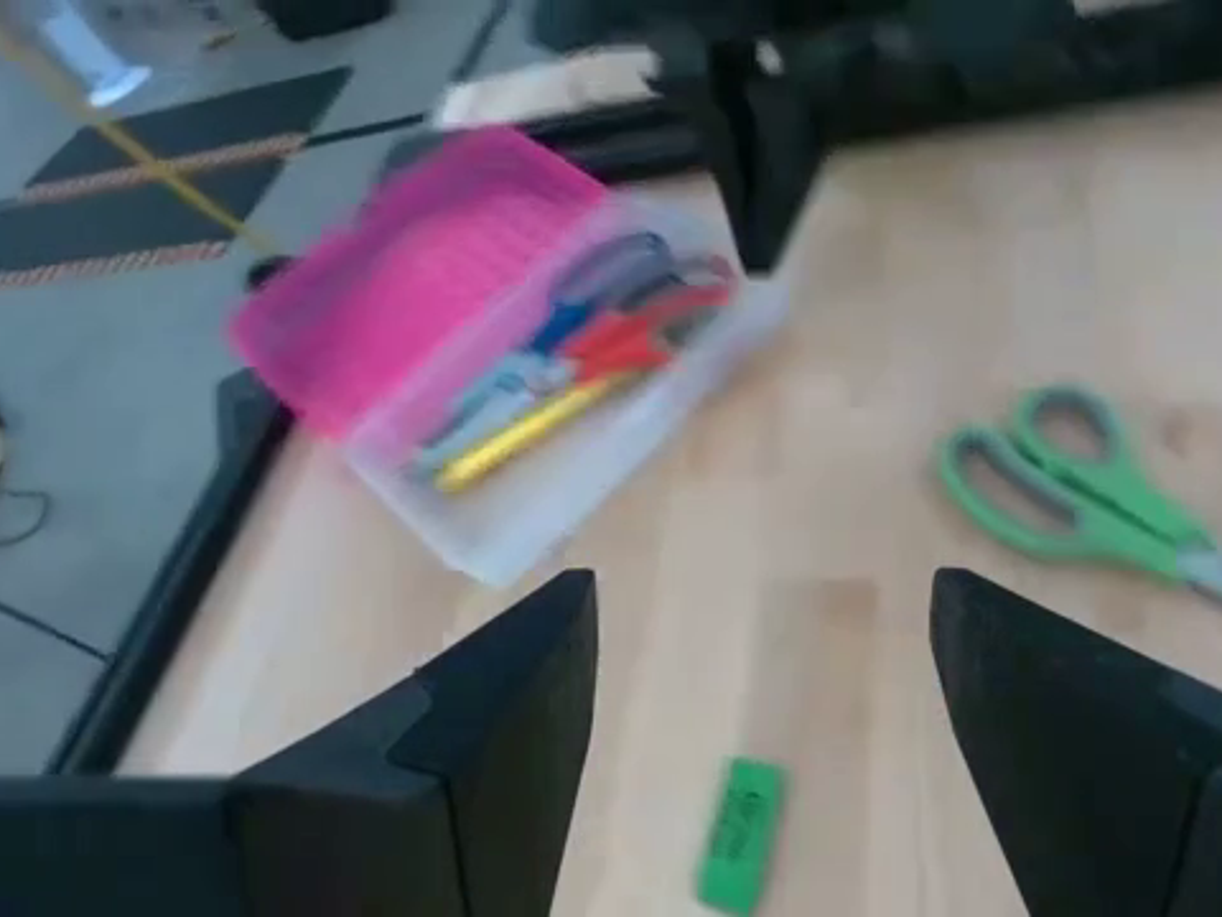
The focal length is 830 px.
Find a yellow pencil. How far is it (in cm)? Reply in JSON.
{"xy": [581, 396], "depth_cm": 41.5}
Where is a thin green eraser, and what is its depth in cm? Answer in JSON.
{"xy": [752, 793], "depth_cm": 28.6}
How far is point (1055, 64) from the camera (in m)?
0.438
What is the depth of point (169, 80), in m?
3.515
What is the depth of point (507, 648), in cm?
8.1
